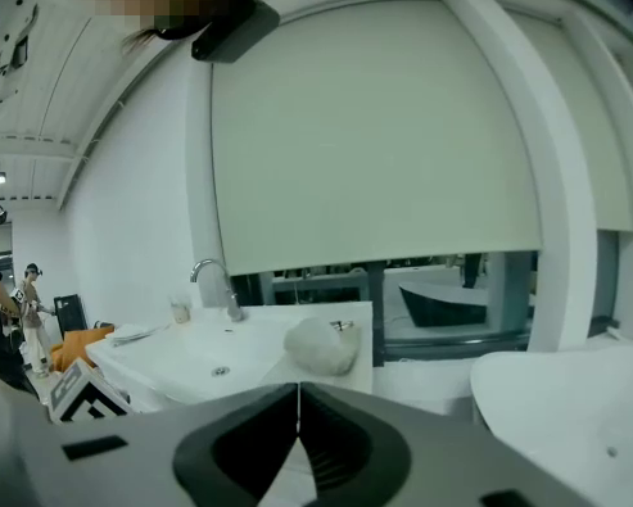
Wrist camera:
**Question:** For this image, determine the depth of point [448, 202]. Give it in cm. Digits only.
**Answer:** 67.5

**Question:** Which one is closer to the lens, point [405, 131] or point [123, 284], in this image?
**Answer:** point [405, 131]

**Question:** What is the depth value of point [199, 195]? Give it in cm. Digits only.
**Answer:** 89.1

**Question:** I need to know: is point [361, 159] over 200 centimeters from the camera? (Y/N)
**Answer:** N.

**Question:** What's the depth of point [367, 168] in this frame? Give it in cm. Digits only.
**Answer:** 75.5

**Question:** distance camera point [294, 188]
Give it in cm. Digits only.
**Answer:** 84.5

